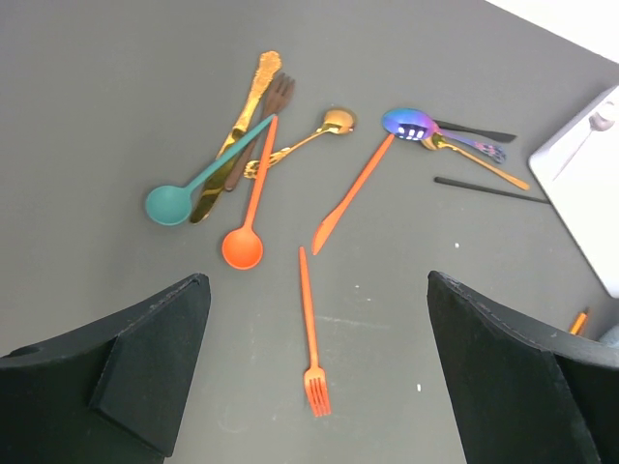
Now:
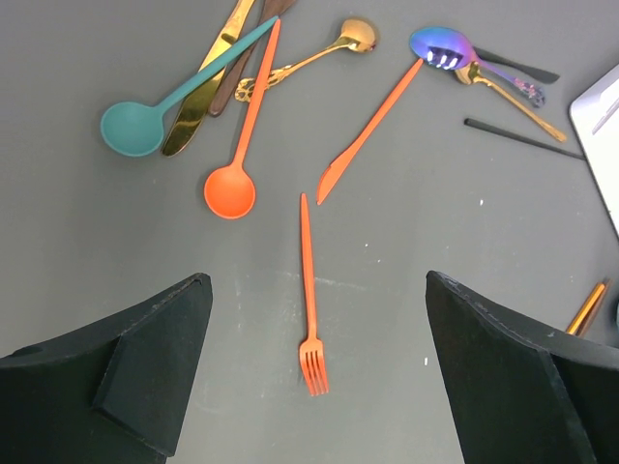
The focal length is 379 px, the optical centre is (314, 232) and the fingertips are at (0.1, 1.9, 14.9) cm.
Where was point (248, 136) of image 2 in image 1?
[255, 204]
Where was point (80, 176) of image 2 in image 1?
[130, 242]
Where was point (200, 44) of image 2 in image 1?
[217, 139]
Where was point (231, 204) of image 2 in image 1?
[243, 257]
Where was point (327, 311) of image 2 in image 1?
[326, 344]
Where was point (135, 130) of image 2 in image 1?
[171, 206]
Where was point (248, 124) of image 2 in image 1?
[255, 195]
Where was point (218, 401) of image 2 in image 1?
[237, 423]
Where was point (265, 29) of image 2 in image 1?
[266, 124]
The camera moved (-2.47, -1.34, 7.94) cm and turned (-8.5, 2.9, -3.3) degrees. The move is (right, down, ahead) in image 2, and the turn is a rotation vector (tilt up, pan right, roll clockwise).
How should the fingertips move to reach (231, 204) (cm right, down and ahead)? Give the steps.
In image 1: (243, 257)
Lens distortion: small
Corrected for the turn = (243, 257) rotated by (8.5, -2.9, 3.3) degrees = (223, 196)
Parallax in x = 223 - 231 = -8 px, too small to triangulate
Depth ≈ 31.1 cm
Right of the camera = (x - centre x) · depth / focal length = (231 - 314) · 31.1 / 379 = -6.8 cm
Down from the camera = (y - centre y) · depth / focal length = (204 - 232) · 31.1 / 379 = -2.3 cm
Offset = (right, down, depth) - fingertips = (-6.8, -2.3, 31.1) - (0.1, 1.9, 14.9) = (-6.9, -4.2, 16.2) cm
Would the fingertips close on that exact spot? no
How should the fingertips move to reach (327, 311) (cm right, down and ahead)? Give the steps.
In image 1: (326, 344)
Lens distortion: small
Corrected for the turn = (326, 344) rotated by (8.5, -2.9, 3.3) degrees = (302, 285)
Parallax in y = 285 - 311 = -26 px
Pixels from centre = 285 - 232 = 53 px
Depth = (focal length · move down - pixels from centre · move ahead) / parallax = (379 · (-1.34) - 53 · 7.94) / (-26) = (-507.86 - 420.82) / (-26) = -928.68 / (-26) = 35.7 cm
Right of the camera = (x - centre x) · depth / focal length = (327 - 314) · 35.7 / 379 = 1.2 cm
Down from the camera = (y - centre y) · depth / focal length = (311 - 232) · 35.7 / 379 = 7.4 cm
Offset = (right, down, depth) - fingertips = (1.2, 7.4, 35.7) - (0.1, 1.9, 14.9) = (1.1, 5.5, 20.8) cm
Would the fingertips close on that exact spot? no
